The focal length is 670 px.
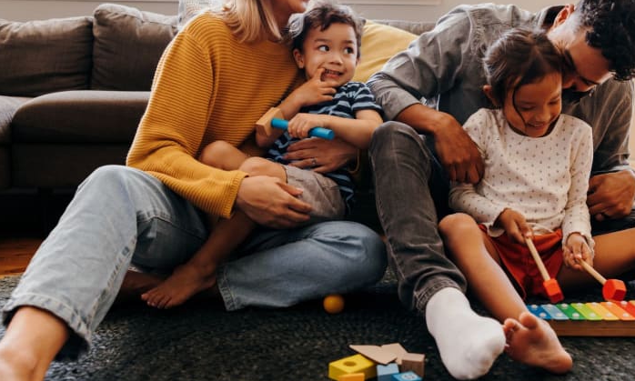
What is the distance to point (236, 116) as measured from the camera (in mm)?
1288

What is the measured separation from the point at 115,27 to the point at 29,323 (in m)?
1.74

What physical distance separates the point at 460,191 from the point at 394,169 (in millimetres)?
179

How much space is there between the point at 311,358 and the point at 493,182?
48 centimetres

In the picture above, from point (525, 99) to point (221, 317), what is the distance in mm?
654

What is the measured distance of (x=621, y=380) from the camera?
88 cm

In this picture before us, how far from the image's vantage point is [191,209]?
117cm

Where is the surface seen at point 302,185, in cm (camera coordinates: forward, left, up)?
(120, 3, 1)

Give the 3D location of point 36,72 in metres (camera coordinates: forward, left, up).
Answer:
(2.33, 0.95, 0.40)

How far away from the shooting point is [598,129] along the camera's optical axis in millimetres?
1341

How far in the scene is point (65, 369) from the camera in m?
0.96

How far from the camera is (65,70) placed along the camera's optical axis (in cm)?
235

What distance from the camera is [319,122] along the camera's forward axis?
1.20 m

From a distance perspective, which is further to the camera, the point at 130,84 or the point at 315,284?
the point at 130,84

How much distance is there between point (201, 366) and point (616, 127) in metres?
0.96

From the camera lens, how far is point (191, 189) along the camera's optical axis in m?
1.11

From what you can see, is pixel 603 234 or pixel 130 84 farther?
pixel 130 84

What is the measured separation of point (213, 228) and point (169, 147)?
176 millimetres

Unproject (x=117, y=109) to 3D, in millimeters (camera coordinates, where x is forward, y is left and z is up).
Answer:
(1937, 564, 230)

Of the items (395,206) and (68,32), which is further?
(68,32)

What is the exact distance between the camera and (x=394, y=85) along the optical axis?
4.41ft
